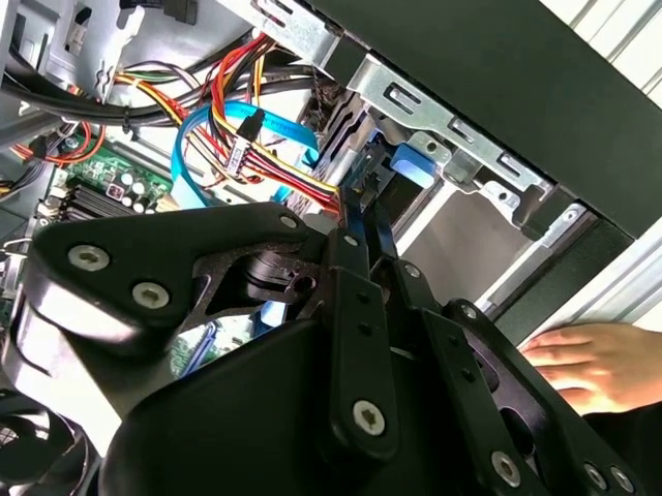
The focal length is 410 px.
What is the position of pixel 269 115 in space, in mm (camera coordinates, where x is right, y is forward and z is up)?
(-27, 183, 59)

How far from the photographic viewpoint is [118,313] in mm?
65

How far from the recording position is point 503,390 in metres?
0.105

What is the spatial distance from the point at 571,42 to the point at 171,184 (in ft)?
0.871

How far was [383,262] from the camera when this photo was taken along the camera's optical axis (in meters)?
0.128

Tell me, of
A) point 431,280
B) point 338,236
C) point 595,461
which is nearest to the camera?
point 595,461

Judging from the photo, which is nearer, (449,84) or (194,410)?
(194,410)

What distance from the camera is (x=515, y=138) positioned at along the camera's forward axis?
0.436ft

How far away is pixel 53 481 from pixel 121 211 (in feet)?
0.710

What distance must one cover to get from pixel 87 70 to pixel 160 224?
0.632ft

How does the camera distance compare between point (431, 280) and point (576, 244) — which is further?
point (431, 280)

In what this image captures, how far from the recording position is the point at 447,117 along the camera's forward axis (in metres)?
0.133

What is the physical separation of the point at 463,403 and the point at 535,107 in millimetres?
98

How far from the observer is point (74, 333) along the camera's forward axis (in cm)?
6.8

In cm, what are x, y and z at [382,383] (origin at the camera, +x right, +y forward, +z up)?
(0.9, 7.3, -2.4)

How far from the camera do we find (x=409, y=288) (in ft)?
0.380

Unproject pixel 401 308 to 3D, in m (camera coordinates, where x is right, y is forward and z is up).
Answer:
(0.019, 0.108, -0.016)

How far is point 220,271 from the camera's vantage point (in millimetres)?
96

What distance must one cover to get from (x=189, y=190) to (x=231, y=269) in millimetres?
30

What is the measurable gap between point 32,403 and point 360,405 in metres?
0.392

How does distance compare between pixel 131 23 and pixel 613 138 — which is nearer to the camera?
pixel 613 138

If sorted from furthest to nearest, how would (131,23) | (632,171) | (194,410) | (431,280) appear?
(431,280), (131,23), (632,171), (194,410)

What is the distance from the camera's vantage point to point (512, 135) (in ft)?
0.435
